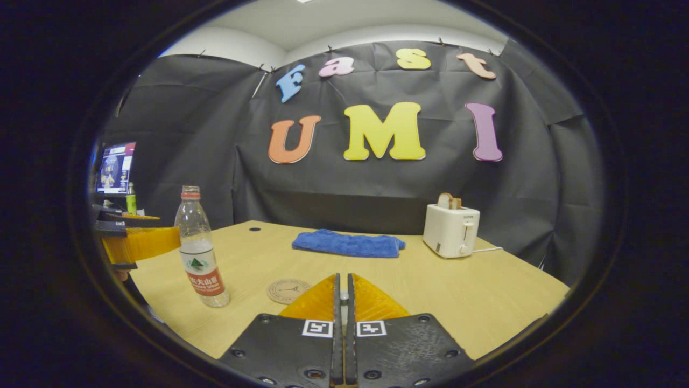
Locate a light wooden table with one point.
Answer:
(484,291)

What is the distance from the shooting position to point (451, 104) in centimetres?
55.1

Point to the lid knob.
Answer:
[343,295]

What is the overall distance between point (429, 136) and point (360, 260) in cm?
62.2

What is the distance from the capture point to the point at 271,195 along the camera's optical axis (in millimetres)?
947

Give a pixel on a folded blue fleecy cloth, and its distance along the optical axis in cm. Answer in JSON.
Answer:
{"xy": [347, 243], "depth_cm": 59.2}

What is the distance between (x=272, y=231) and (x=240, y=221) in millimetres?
460

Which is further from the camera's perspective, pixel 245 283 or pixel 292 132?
pixel 292 132

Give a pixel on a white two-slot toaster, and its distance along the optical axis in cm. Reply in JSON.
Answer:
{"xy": [449, 230], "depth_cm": 44.6}

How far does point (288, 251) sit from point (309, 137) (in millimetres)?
655

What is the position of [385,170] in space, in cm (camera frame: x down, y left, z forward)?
(-19.9, -19.2, 73.4)

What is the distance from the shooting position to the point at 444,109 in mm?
572

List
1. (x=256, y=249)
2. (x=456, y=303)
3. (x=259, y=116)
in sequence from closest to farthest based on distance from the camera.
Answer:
(x=456, y=303), (x=256, y=249), (x=259, y=116)

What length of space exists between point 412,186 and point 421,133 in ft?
0.88

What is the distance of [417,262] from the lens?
45.7 centimetres

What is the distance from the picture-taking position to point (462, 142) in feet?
1.85

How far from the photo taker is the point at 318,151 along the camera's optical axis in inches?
33.18

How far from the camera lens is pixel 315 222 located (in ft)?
2.95

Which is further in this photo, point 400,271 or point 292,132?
point 292,132

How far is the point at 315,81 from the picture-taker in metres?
0.80

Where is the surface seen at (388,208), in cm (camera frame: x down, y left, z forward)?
(-1.2, -20.7, 75.4)
